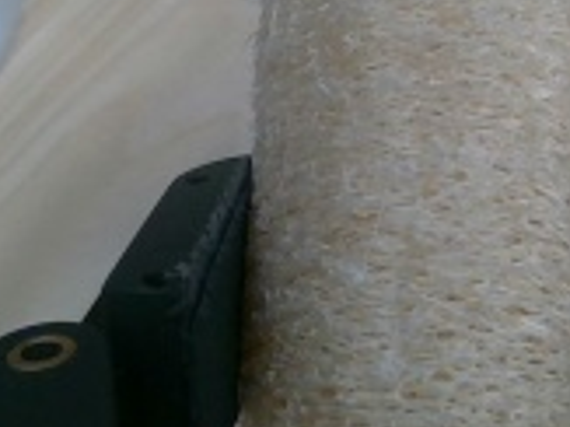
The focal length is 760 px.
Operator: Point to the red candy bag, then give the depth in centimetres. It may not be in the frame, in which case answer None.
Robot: None
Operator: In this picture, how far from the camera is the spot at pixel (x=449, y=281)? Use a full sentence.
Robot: Relative to the camera, the spot at pixel (x=449, y=281) sits at a depth of 6.3 cm.
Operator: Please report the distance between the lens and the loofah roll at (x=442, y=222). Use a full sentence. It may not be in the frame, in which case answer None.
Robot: The camera is separated from the loofah roll at (x=442, y=222) by 6.5 cm.
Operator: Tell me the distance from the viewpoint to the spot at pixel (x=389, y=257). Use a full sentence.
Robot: The z-distance from the camera to the spot at pixel (x=389, y=257) is 6.5 cm.
